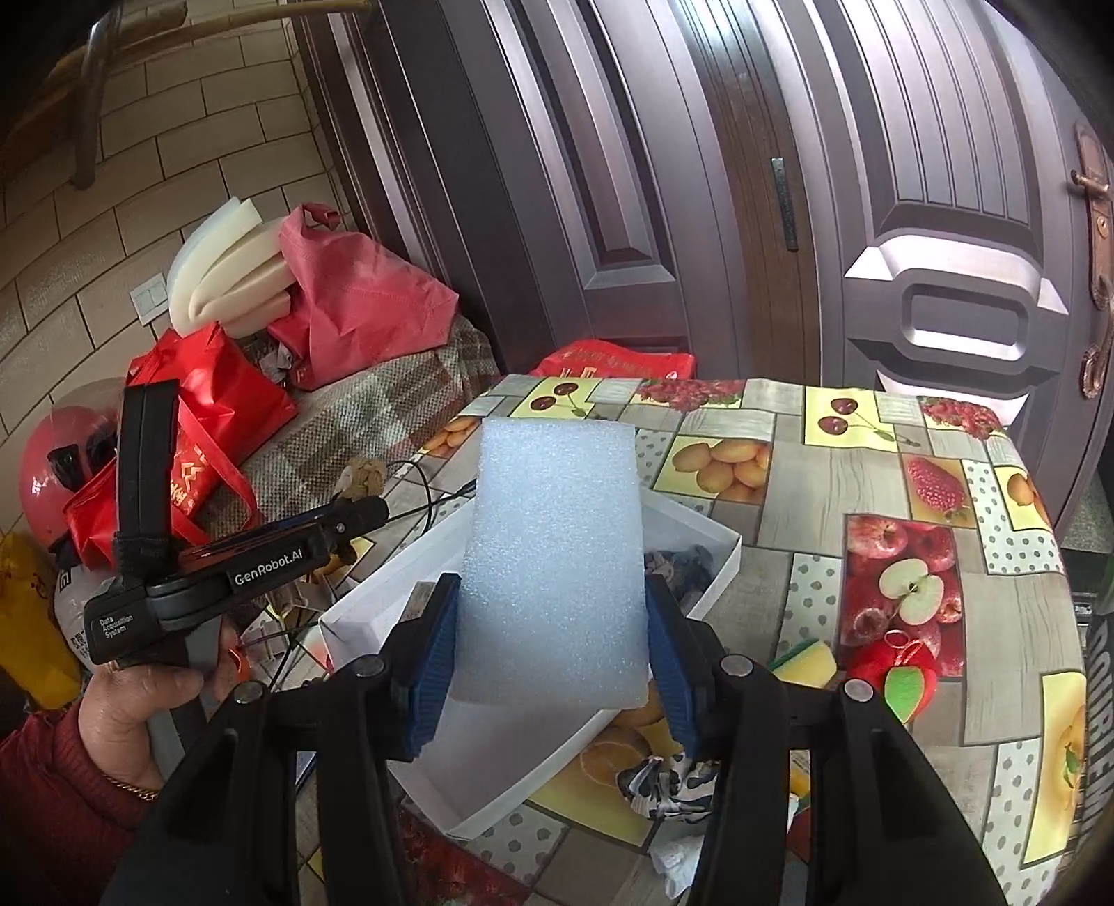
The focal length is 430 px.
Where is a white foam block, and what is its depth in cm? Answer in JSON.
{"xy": [551, 627], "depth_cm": 10.6}
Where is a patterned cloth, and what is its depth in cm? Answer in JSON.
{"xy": [384, 410], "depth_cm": 67.3}
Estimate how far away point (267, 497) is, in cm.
54.0
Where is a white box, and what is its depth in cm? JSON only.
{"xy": [489, 756], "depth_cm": 25.6}
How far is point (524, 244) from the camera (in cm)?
86.8
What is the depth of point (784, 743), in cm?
5.2
